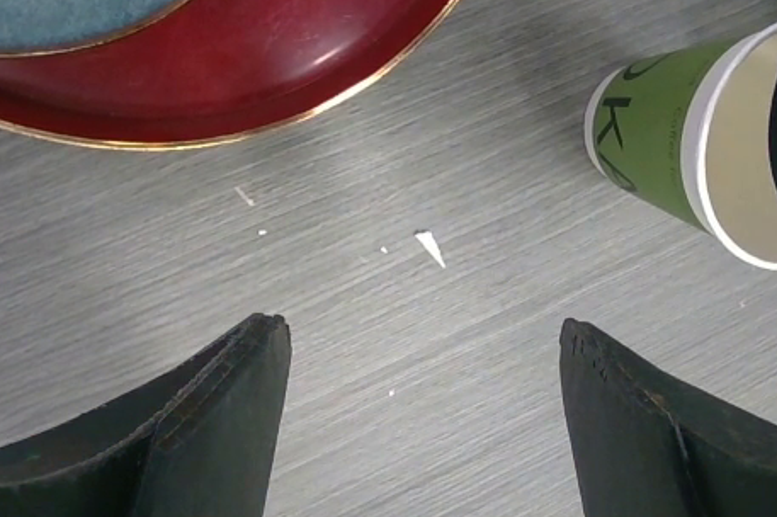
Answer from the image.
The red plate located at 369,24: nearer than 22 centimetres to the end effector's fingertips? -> yes
